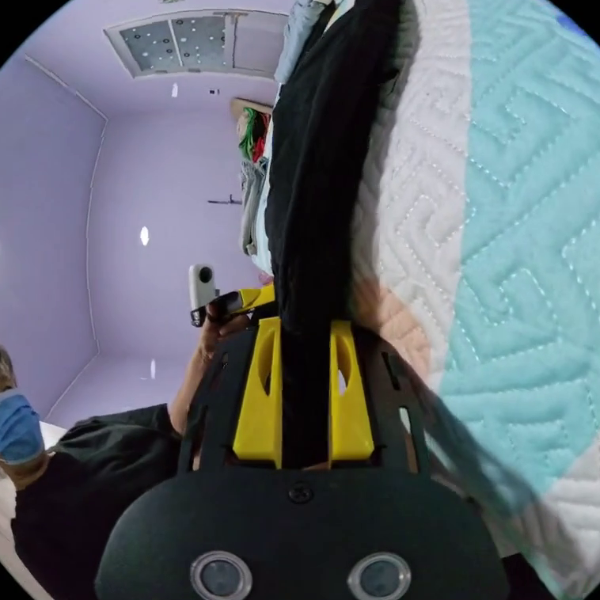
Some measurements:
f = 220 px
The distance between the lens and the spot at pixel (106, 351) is 8 ft.
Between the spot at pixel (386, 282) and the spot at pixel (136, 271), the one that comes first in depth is the spot at pixel (386, 282).
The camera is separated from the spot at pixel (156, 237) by 7 ft.
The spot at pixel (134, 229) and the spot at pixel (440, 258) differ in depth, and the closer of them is the spot at pixel (440, 258).
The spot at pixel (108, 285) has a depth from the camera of 7 ft.
